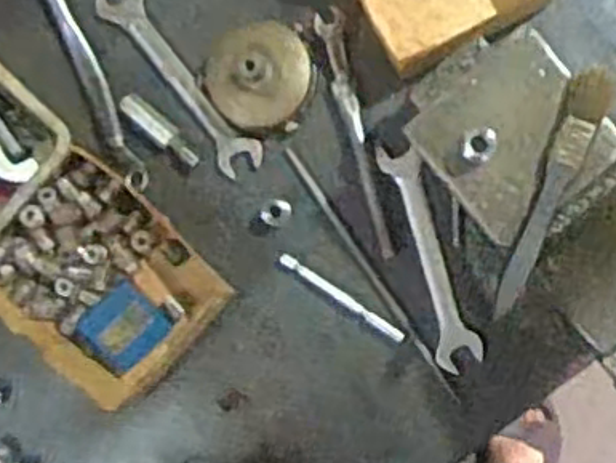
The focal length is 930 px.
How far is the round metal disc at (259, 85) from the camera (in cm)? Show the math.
Edges: (258, 21), (258, 136)
True span across the view ≈ 8.3 cm
Apparent span = 136 − 21 = 115 px
Depth = focal length × true span / apparent span = 930 × 8.3 / 115 = 67.1 cm
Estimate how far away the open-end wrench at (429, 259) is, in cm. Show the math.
Edges: (394, 156), (458, 374)
True span across the view ≈ 16.5 cm
Apparent span = √((458 − 394)² + (374 − 156)²) = 227 px
Depth = focal length × true span / apparent span = 930 × 16.5 / 227 = 67.6 cm
